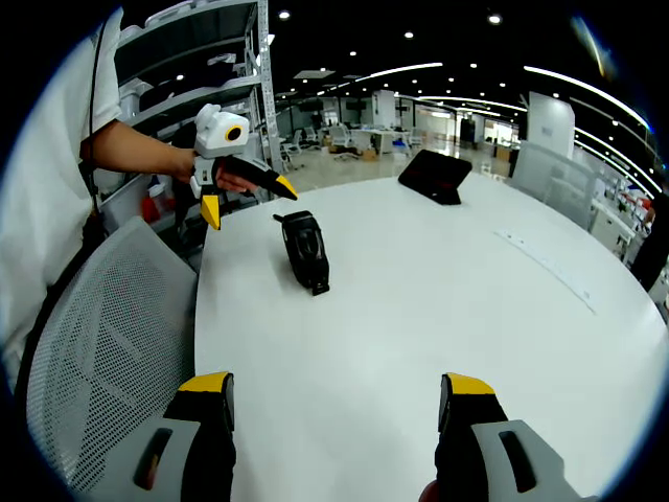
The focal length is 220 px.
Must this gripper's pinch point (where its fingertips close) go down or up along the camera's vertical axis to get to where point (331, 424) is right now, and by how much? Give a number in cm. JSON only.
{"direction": "down", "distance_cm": 7.2}

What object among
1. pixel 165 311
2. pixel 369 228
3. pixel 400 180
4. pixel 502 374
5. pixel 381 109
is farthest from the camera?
pixel 381 109

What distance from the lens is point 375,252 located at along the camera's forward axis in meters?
0.360

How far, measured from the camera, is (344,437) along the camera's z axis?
143mm

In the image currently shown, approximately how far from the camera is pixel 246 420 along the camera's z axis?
0.504 feet

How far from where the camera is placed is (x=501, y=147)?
3618 mm

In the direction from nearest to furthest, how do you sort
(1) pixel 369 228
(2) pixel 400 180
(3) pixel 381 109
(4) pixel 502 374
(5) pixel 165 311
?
(4) pixel 502 374, (5) pixel 165 311, (1) pixel 369 228, (2) pixel 400 180, (3) pixel 381 109

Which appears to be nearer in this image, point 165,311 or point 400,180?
point 165,311

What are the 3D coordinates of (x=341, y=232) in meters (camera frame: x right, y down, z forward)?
(0.008, -0.064, 0.424)

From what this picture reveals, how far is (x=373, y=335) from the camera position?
0.231m

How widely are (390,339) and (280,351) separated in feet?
0.388

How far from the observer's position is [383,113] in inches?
182.09

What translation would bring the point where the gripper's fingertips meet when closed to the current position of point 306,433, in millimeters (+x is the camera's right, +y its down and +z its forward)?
(-29, 79, 21)

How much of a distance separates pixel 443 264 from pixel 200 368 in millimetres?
365

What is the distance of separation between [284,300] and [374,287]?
0.123 meters

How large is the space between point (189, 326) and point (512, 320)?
45.6 cm

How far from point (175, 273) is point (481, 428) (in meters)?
0.421

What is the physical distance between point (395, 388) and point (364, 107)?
21.201ft

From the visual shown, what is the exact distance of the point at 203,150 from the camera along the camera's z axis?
0.793 feet

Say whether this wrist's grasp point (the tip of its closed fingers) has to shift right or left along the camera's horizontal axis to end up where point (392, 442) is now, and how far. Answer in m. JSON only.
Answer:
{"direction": "right", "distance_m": 0.041}

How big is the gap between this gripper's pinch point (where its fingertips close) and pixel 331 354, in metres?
0.095

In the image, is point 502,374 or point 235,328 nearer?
point 502,374

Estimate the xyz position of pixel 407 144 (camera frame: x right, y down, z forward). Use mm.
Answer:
(1550, -2679, 4206)

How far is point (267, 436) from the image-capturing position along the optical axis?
0.143 metres

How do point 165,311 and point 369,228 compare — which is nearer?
point 165,311

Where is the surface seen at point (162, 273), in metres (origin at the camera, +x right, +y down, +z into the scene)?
(-0.278, 0.012, 0.273)

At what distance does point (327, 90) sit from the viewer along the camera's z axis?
14.801ft
